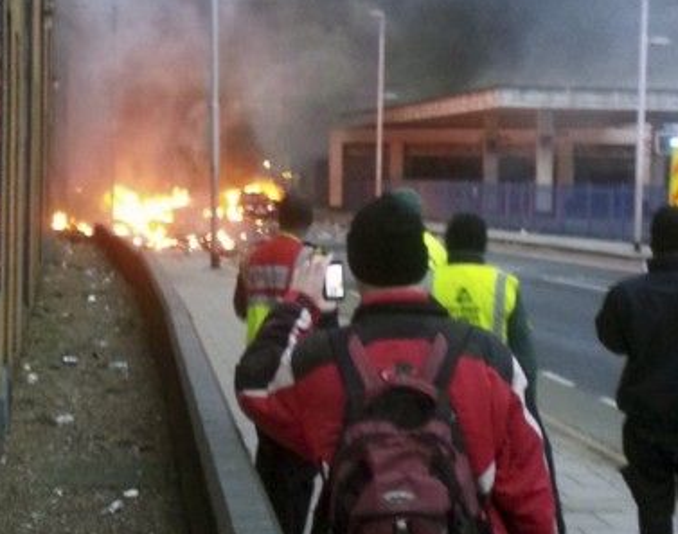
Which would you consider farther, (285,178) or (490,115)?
(490,115)

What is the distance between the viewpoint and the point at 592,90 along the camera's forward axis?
44.9 metres

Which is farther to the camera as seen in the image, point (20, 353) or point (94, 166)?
point (94, 166)

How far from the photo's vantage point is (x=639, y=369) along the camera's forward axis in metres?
5.12

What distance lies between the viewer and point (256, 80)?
3843 cm

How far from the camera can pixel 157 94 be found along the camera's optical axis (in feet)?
123

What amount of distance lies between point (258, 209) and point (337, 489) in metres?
33.9

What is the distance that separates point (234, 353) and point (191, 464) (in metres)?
6.21

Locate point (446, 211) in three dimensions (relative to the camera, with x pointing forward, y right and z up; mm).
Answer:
(51160, 3742, 1936)

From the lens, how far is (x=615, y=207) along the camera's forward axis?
39284 mm

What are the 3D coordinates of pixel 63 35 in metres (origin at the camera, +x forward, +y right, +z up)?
(34.48, -6.50, 5.47)

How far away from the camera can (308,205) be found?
527 cm

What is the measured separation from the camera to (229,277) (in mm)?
22886

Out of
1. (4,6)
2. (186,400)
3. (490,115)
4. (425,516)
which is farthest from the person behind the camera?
(490,115)

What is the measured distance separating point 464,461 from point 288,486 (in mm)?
2773

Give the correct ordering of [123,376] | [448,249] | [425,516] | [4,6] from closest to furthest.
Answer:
1. [425,516]
2. [448,249]
3. [4,6]
4. [123,376]

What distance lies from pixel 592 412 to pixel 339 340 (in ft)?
27.4

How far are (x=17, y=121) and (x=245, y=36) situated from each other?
2604cm

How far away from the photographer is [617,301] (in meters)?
5.16

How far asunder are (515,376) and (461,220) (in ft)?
8.67

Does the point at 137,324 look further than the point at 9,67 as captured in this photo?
Yes

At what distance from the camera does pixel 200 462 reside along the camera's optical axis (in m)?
5.74

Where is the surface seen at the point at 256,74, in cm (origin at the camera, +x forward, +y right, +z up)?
(3821, -216, 501)
